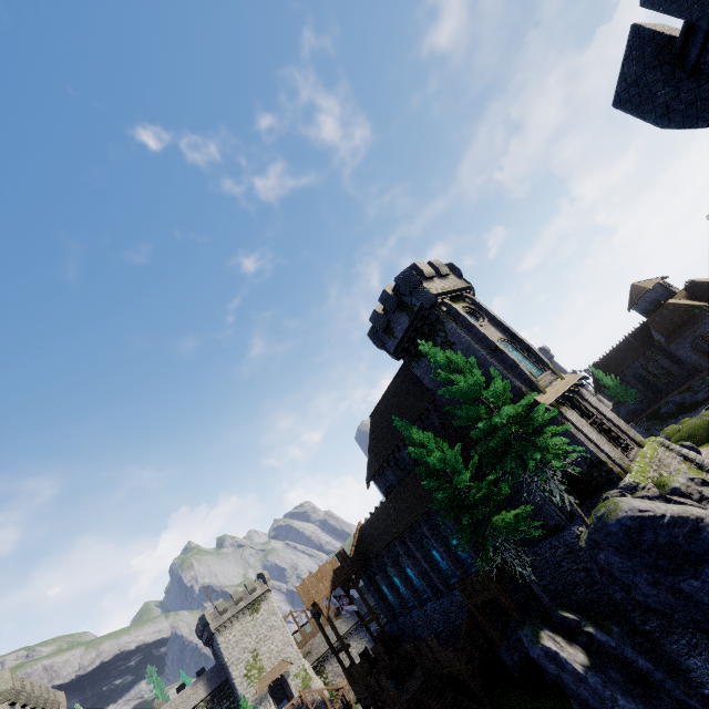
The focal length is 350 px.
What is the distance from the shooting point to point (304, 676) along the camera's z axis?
5484 cm

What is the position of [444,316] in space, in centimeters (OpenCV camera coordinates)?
(699, -296, 2744)

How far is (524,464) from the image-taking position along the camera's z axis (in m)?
20.0

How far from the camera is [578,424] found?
2270cm

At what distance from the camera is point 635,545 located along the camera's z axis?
16.2m

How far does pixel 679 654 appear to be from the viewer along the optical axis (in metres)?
16.4

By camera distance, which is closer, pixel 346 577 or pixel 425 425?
pixel 425 425

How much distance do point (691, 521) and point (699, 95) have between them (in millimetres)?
17482

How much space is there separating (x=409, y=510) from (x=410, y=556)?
16.4 feet

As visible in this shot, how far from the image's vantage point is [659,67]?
22.2ft

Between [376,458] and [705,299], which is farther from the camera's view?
[705,299]

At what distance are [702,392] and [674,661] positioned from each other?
3894 cm

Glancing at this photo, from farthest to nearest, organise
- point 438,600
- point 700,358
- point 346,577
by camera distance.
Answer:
point 700,358
point 346,577
point 438,600

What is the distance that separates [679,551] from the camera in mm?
15617

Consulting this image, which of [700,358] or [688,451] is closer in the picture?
[688,451]

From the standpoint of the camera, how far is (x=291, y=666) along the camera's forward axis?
55.2 meters

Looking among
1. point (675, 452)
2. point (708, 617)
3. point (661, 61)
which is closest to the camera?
point (661, 61)

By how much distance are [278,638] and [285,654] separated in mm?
2302

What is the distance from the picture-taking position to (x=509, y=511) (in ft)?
70.2

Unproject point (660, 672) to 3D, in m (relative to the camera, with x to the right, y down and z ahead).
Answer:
(14.24, 14.81, 16.48)

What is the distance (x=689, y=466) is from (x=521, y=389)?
1112cm

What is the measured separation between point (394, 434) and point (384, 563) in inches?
523

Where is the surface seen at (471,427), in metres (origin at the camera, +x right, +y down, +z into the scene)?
(8.34, 5.18, 25.30)
